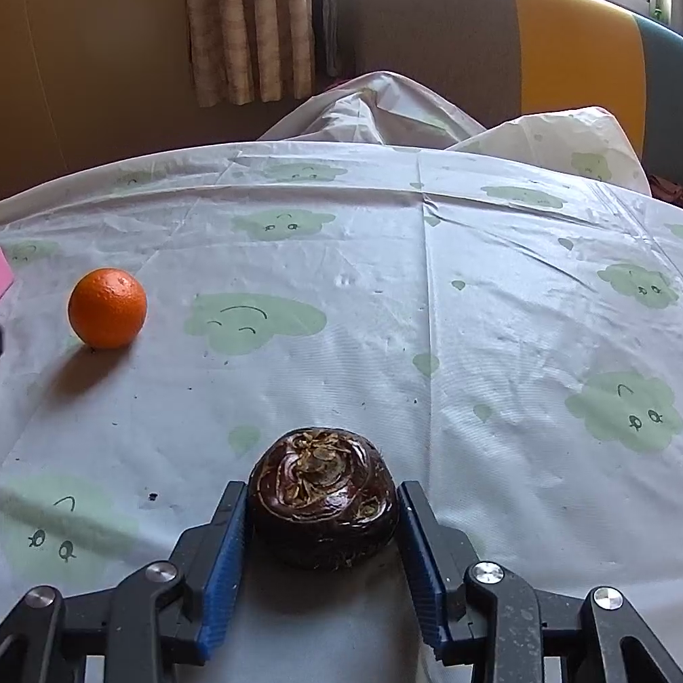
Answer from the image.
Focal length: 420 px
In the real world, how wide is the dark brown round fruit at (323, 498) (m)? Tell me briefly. Around 0.040 m, I'd say.
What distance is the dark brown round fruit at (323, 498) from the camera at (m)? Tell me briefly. Close to 0.103 m.
